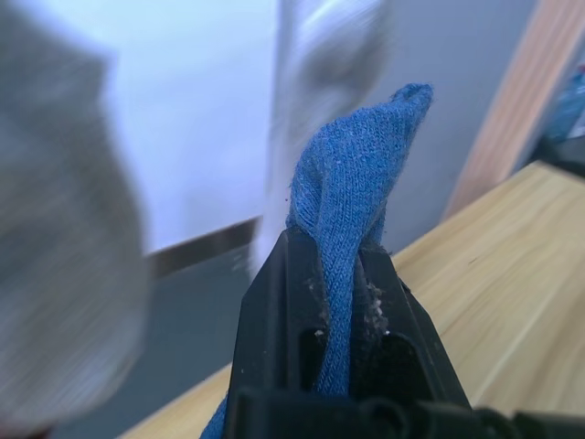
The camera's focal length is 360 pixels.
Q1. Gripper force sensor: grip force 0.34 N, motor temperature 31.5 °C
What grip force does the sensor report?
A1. The grip force is 0.34 N.

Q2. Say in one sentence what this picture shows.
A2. A black gripper is pinching a piece of blue fabric, with a blurry room behind it.

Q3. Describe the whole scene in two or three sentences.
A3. A blue piece of fabric is held between the black fingers of a gripper, with a light wooden surface behind it. Large blurry pale grey shapes are on the left and near the top. The background has a white area and a grey area, all out of focus.

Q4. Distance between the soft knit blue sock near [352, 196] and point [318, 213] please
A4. 0.009 m

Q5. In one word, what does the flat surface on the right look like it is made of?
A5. Wood

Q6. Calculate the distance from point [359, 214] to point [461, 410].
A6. 0.039 m

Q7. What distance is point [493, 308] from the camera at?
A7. 0.268 m

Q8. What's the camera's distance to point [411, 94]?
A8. 0.098 m

